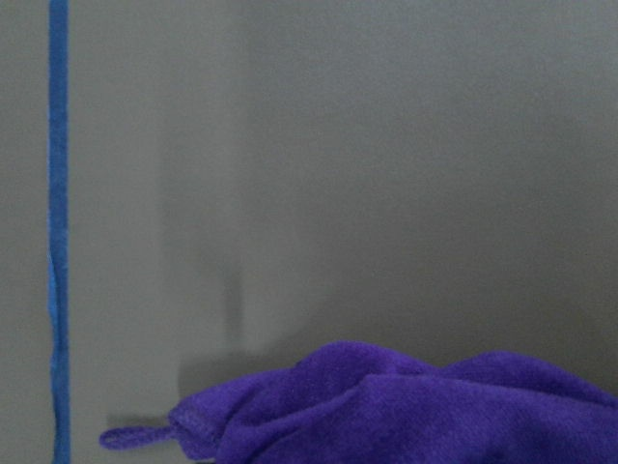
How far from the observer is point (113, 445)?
0.657 feet

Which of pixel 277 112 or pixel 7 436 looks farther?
pixel 7 436

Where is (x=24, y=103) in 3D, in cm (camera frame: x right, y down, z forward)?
(-13.1, -5.8, 20.5)

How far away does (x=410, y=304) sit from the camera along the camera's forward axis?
184mm

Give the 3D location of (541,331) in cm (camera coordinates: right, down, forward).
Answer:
(9.2, 4.0, 17.7)

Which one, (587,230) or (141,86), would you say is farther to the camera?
(141,86)

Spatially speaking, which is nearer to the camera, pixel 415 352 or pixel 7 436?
pixel 415 352

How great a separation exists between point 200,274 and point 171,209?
3.1cm

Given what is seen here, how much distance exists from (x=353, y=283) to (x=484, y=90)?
93 mm

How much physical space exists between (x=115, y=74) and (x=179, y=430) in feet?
0.510

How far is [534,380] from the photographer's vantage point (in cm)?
15.8

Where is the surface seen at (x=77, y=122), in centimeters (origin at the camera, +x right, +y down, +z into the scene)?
(-10.5, -4.9, 20.1)

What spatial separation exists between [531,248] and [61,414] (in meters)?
0.221

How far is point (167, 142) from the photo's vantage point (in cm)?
19.6

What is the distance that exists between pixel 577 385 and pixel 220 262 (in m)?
0.144

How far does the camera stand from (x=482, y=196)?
7.01 inches

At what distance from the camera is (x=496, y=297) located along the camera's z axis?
7.06 inches

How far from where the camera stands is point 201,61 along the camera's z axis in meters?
0.192

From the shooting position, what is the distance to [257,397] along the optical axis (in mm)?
178

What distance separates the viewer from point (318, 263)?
7.44 inches

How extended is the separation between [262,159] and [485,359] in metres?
0.118
